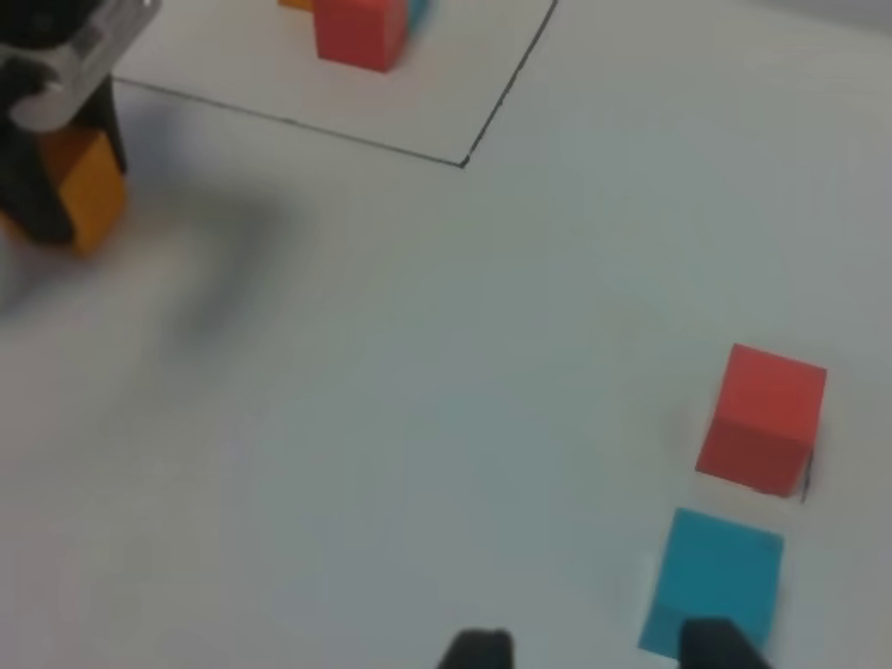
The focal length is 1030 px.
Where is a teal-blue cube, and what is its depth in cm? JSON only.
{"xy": [712, 584], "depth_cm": 36.2}
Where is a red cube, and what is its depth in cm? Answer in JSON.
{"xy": [764, 417], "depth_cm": 40.9}
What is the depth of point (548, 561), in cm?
39.9
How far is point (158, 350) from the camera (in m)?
0.450
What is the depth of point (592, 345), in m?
0.473
